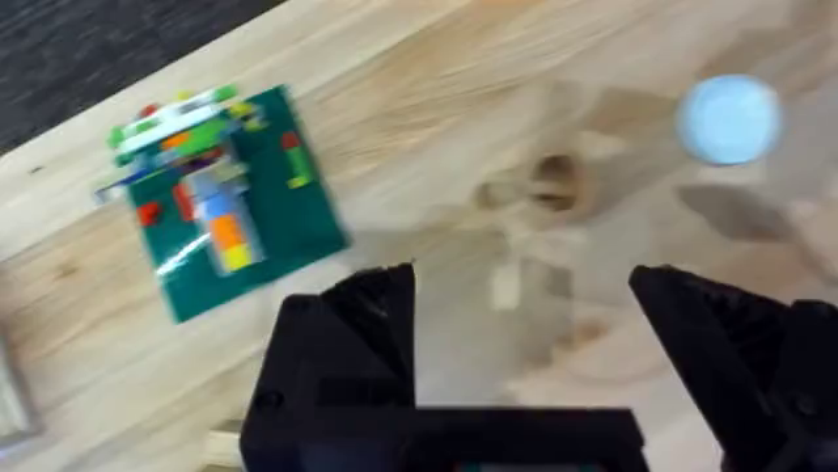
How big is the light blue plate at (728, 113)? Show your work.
Actual span ≈ 9.4 cm
Edge pixels: (678, 119), (781, 119)
Span in pixels = 781 - 678 = 103 px
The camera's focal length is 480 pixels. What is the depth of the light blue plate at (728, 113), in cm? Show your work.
Depth = focal length × actual span / span in pixels = 480 × 9.4 / 103 = 43.8 cm
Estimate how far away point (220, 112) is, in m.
0.331
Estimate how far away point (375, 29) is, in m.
0.434
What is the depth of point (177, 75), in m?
0.430
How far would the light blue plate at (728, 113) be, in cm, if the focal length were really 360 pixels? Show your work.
Depth = focal length × actual span / span in pixels = 360 × 9.4 / 103 = 32.9 cm
